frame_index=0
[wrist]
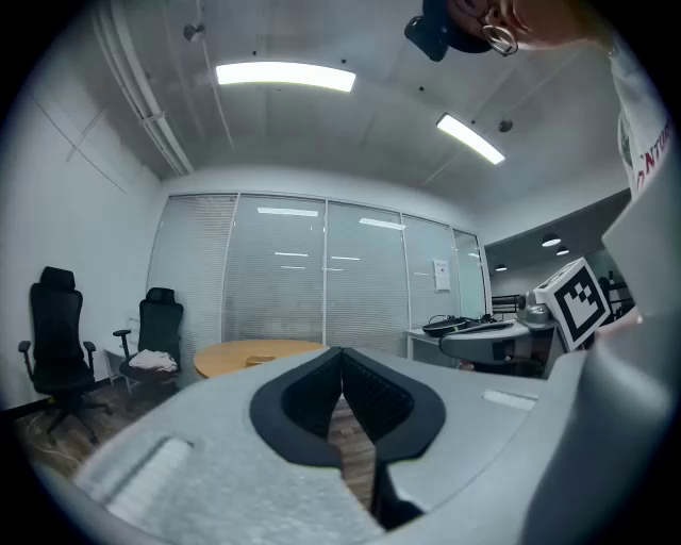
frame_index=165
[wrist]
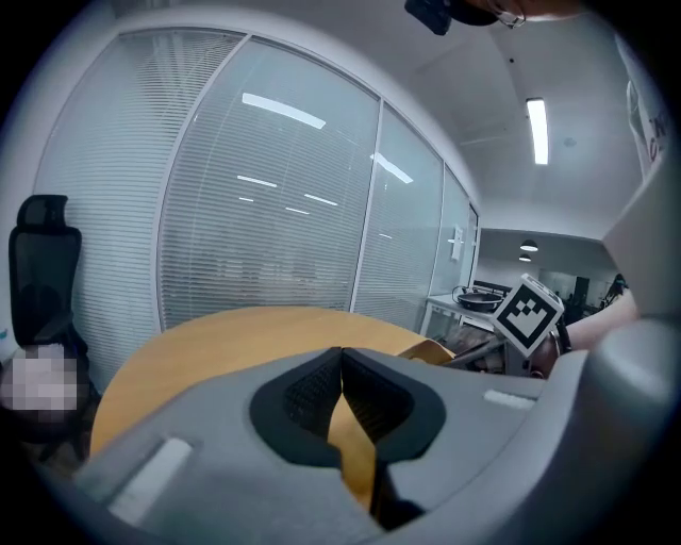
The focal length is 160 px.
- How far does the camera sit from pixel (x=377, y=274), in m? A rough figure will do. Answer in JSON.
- {"estimate_m": 1.2}
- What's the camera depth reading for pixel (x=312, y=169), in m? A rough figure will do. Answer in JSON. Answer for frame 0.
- {"estimate_m": 2.0}
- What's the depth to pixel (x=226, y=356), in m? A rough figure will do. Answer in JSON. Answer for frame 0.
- {"estimate_m": 0.9}
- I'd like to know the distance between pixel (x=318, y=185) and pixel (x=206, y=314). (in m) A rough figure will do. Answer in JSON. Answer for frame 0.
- {"estimate_m": 2.1}
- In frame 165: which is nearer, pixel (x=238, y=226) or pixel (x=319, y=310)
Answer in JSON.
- {"estimate": "pixel (x=238, y=226)"}
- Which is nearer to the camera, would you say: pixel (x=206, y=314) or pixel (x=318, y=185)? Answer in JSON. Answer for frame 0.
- {"estimate": "pixel (x=206, y=314)"}
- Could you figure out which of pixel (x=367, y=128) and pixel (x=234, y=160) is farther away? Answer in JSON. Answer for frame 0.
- {"estimate": "pixel (x=367, y=128)"}
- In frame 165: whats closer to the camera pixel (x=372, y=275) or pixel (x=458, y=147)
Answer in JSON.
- {"estimate": "pixel (x=372, y=275)"}
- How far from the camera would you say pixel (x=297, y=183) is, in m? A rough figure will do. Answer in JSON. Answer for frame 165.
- {"estimate_m": 0.8}
